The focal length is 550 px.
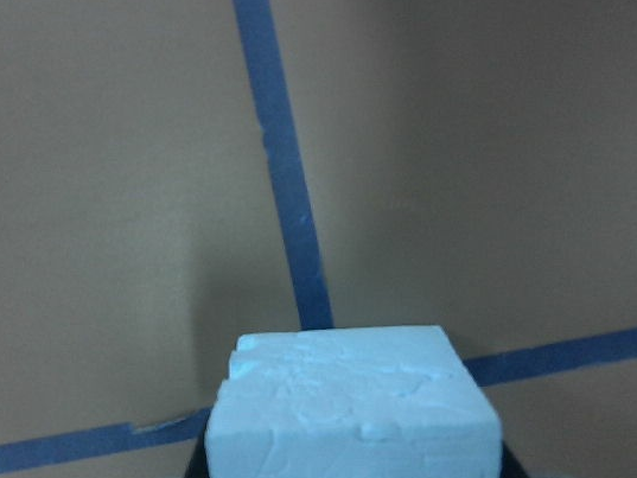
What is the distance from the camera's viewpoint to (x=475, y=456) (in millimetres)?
113

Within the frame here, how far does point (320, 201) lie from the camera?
0.527ft

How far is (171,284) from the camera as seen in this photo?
0.164m

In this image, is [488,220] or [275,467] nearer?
[275,467]

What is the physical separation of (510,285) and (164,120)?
0.369 feet

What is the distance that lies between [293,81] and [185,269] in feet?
0.208

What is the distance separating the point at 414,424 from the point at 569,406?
8.8 cm

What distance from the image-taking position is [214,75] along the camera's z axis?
15.3 centimetres

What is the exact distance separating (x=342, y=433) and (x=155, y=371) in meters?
0.081

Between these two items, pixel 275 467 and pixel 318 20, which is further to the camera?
pixel 318 20

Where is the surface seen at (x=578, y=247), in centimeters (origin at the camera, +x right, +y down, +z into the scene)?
(7.7, 0.2, 16.5)

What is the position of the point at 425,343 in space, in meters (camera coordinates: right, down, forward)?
(0.029, 0.028, 0.149)

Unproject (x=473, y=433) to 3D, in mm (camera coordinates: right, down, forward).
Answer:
(31, 39, 112)

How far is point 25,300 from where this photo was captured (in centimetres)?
16.4

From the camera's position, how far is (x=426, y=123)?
0.157 metres

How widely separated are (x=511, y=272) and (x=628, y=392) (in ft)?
0.178

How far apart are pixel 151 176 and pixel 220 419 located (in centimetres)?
7.6

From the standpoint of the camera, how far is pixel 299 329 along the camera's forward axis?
167 mm

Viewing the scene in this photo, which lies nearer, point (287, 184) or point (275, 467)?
point (275, 467)

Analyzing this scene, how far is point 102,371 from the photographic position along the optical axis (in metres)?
0.168

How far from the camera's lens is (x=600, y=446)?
17.6 centimetres
